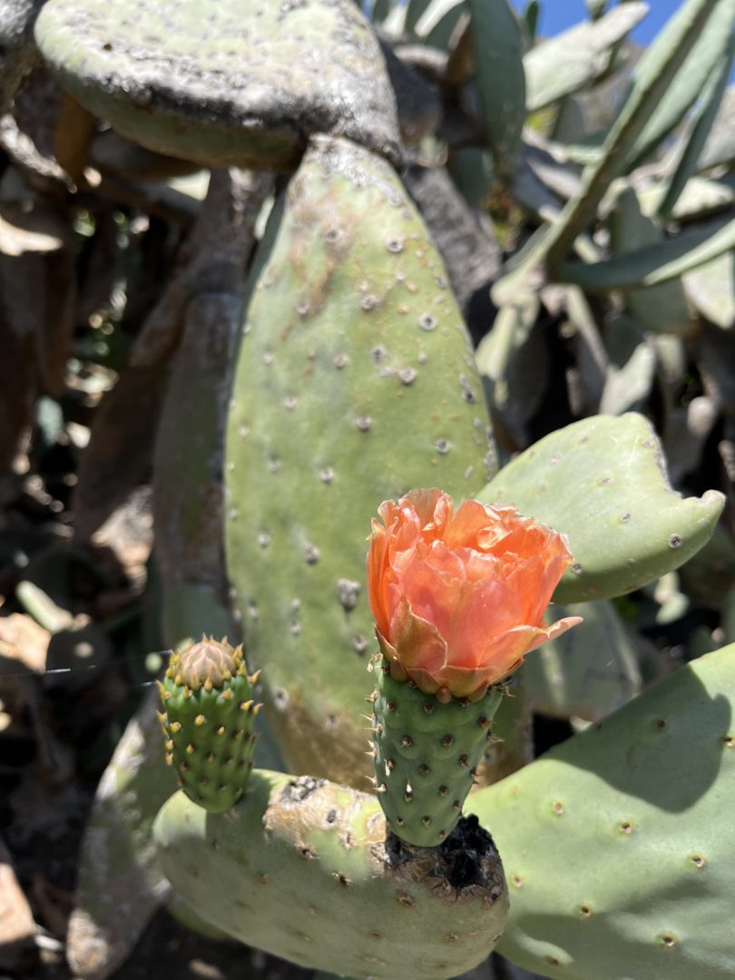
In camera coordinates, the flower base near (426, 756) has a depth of 40.3 centimetres.
